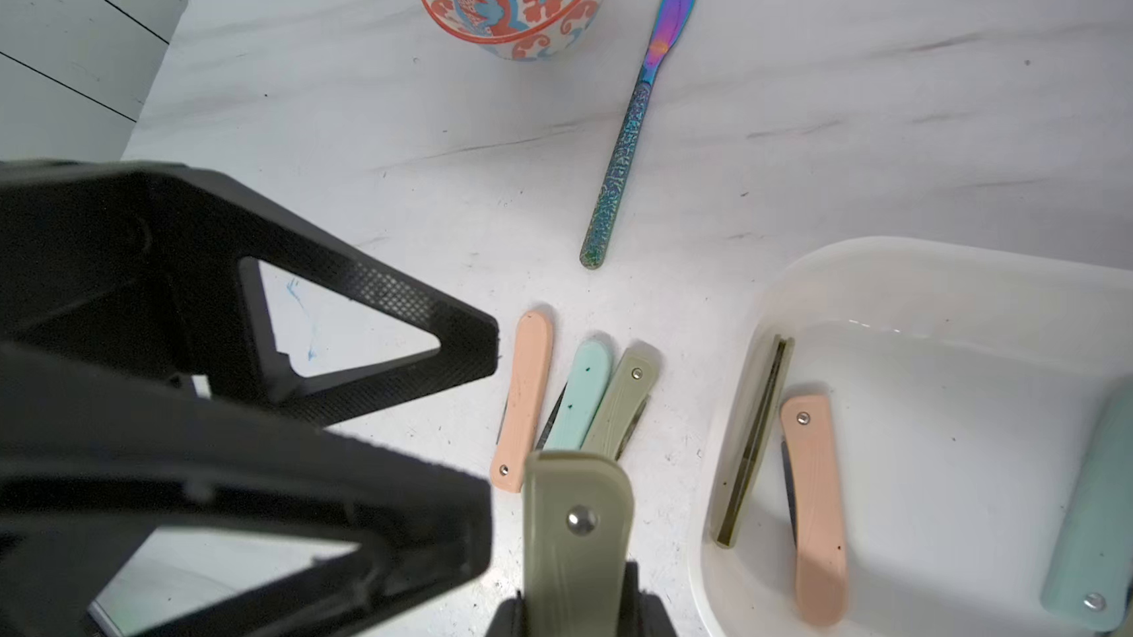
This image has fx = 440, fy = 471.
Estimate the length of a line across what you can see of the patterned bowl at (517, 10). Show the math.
Real size ≈ 8.8 cm
Opposite edges: (433, 18), (593, 18)
Size in the image = 593 - 433 = 160 px
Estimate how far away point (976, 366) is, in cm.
20.5
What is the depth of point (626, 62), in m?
0.270
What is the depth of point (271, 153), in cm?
34.5
